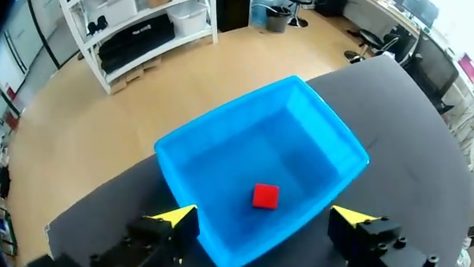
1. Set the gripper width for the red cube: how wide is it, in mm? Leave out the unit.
32
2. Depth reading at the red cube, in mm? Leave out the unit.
217
